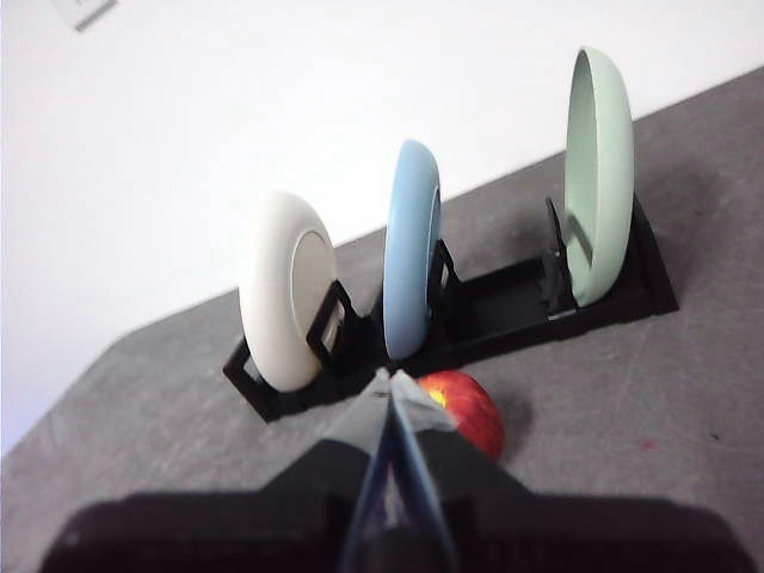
Q: Find the gripper displacement, left-right and up-down in the camera view, that aligns it with the apple at (468, 412). Roughly is fine.
A: Right: 49 mm, down: 127 mm
Q: left shift needed to align gripper with the cream plate at (284, 293)? (yes/no)
A: Yes
Q: How far must I push the gripper forward so the fingertips line up with the cream plate at (284, 293)? Roughly is fine.
A: 311 mm
Q: how far is the apple at (468, 412) in front of gripper along the direction its pointing
Roughly is fine.
A: 174 mm
